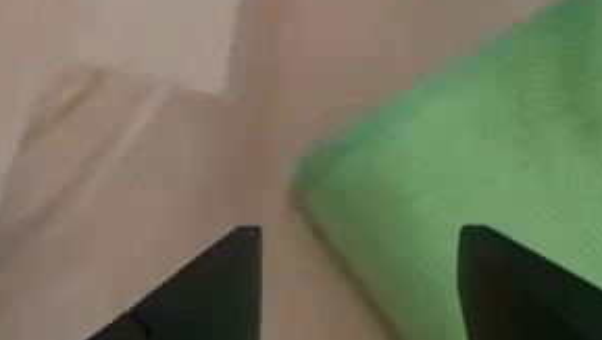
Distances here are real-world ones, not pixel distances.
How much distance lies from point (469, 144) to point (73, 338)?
0.116 meters

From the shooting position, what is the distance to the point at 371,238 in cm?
17.3

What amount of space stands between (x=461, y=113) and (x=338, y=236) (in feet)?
0.177

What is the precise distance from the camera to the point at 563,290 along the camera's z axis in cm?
8.2

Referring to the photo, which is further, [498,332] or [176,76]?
[176,76]

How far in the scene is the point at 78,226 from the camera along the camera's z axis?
0.159 meters

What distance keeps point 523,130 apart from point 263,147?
0.080 m

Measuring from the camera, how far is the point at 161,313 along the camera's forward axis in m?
0.075

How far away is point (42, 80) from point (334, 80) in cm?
8.3

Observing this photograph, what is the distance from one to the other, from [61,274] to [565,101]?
0.154 meters

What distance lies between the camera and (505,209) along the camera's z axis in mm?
191

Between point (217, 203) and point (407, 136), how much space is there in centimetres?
5.5

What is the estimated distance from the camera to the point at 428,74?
221 mm

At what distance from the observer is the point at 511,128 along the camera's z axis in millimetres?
202

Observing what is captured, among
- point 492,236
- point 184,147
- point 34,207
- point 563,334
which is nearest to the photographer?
point 563,334

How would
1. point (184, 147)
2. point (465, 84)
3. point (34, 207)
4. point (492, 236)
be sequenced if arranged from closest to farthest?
point (492, 236) → point (34, 207) → point (184, 147) → point (465, 84)

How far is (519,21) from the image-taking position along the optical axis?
0.250m

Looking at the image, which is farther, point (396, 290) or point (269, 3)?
point (269, 3)

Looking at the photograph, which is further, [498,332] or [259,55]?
[259,55]

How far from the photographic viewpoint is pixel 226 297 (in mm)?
82

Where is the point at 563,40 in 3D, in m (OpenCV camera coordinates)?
(0.083, -0.041, 0.211)

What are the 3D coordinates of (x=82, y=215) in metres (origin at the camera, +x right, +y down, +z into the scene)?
(-0.051, 0.011, 0.160)

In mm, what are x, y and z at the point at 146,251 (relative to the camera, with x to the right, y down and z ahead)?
(-36, 19, 161)
